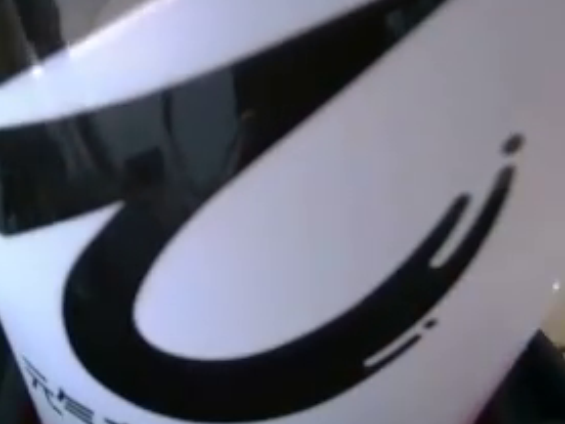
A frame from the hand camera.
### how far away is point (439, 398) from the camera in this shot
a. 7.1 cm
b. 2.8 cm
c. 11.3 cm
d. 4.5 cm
a

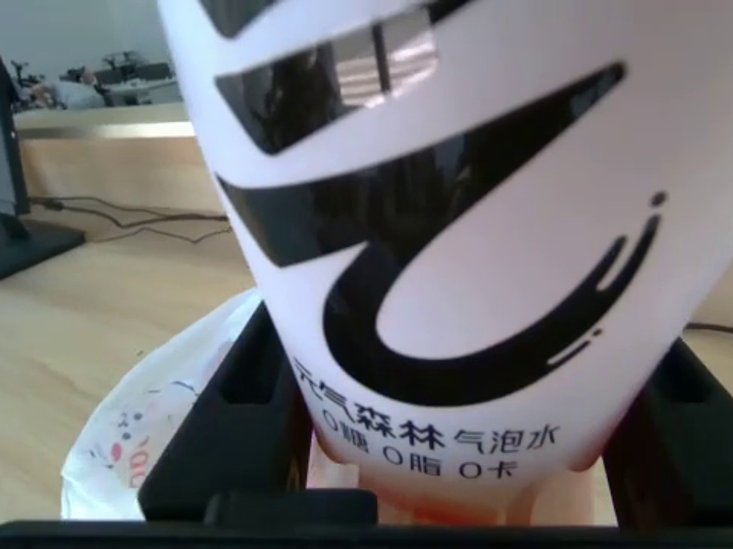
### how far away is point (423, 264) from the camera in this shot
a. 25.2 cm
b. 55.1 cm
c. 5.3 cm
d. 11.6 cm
c

